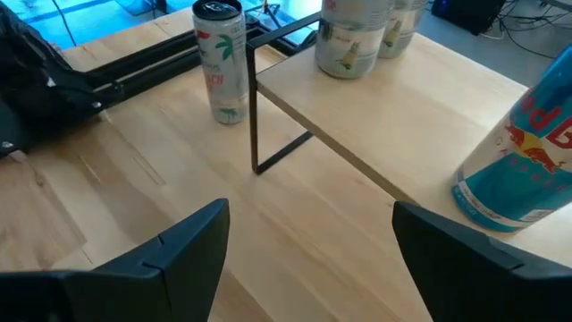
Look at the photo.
> If you number the objects in this photo along a horizontal line so that the canned beverage @ (217, 14) gets a larger number than the blue Red Bull can @ (513, 175), do you start counting from the right or left?
right
> Suppose the robot is aiming for the blue Red Bull can @ (513, 175) but is positioned above the canned beverage @ (217, 14) by mistake. To fix this, should it move right or left?
right
> If this photo were rotated 180 degrees, which would then sit nearer the top edge, the blue Red Bull can @ (513, 175) or the canned beverage @ (217, 14)?
the blue Red Bull can
> Advising a photographer using on-camera flash on two matching objects: which risks being underexposed, the canned beverage @ (217, 14) or the blue Red Bull can @ (513, 175)?
the canned beverage
> Were the photo printed and hung upside down on a wall, which of the canned beverage @ (217, 14) or the blue Red Bull can @ (513, 175) would be seen nearer the floor?
the canned beverage
> Does the blue Red Bull can @ (513, 175) fail to be nearer the camera than the canned beverage @ (217, 14)?
no
